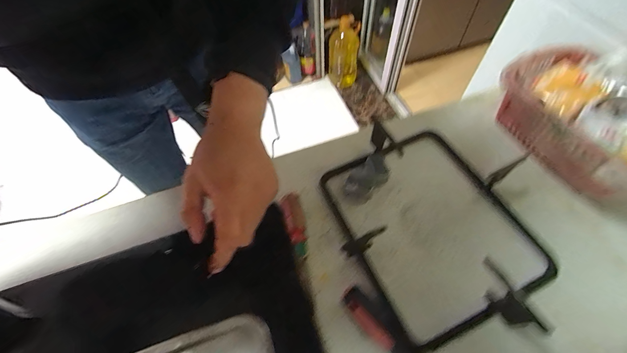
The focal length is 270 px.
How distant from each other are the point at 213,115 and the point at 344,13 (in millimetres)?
1304

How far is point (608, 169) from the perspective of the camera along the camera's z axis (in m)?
0.289

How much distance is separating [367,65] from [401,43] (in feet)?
1.230

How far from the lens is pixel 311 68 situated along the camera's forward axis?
1.570 m

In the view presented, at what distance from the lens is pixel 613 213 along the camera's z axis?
0.334 meters

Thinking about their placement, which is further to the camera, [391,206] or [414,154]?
[414,154]

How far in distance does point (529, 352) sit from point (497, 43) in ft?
2.025

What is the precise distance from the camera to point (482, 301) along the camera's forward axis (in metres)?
0.289

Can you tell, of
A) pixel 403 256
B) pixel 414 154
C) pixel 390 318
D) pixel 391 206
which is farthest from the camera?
pixel 414 154

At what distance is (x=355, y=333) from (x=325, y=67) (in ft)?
4.854

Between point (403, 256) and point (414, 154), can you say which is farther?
point (414, 154)

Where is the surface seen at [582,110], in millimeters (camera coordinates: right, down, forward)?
(345, -85, 349)

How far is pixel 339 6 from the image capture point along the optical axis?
52.26 inches

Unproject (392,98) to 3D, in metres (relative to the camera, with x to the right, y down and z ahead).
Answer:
(0.440, -0.438, 1.529)

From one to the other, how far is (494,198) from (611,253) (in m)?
0.133

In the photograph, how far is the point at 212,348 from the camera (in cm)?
28.2

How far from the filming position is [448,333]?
0.920 ft

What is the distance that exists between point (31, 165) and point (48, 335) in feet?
4.767

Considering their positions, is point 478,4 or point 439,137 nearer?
point 439,137

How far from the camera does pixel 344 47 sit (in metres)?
1.427

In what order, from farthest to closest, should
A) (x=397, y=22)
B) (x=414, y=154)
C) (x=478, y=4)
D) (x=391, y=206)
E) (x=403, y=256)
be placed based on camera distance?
(x=478, y=4)
(x=397, y=22)
(x=414, y=154)
(x=391, y=206)
(x=403, y=256)

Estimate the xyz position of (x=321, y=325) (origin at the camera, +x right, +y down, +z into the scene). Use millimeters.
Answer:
(9, 159, 293)

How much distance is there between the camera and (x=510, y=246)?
325mm
